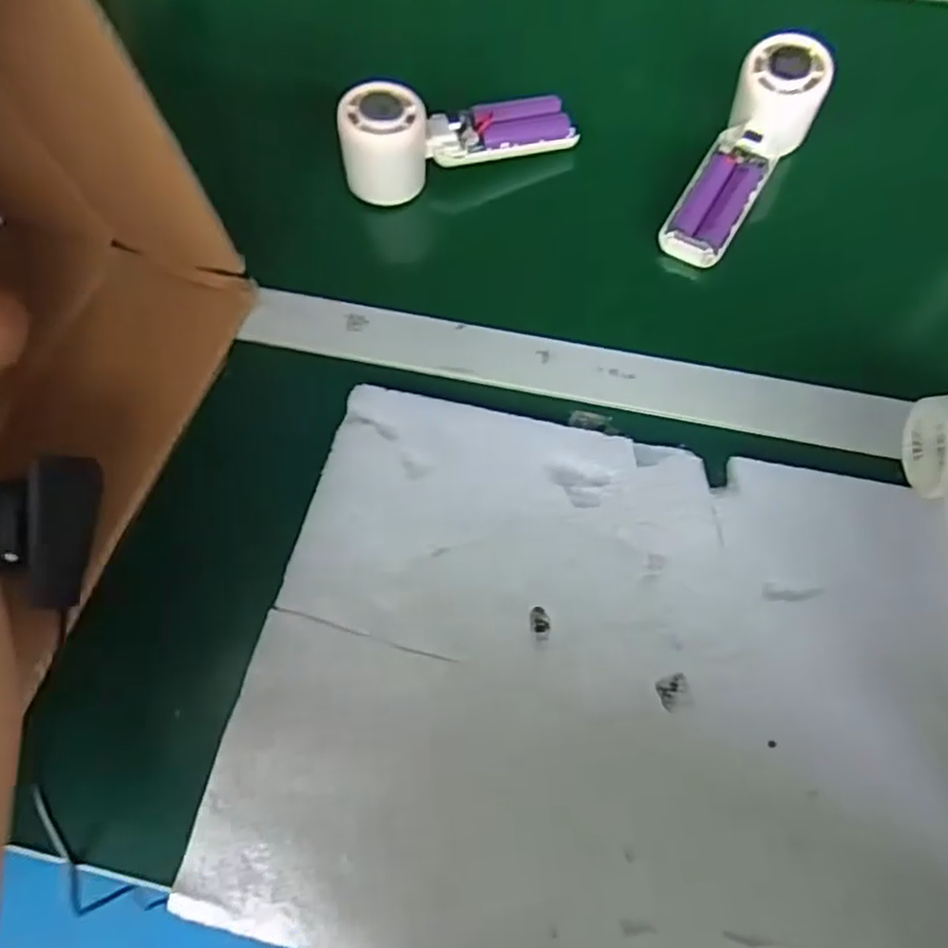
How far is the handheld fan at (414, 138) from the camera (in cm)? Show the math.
Edge pixels: (343, 169), (559, 97)
Actual size ≈ 15.8 cm
Size in pixels = √((559 − 343)² + (169 − 97)²) = 228 px
Focal length ≈ 670 px
Depth = focal length × actual size ÷ size in pixels = 670 × 15.8 ÷ 228 = 46.4 cm
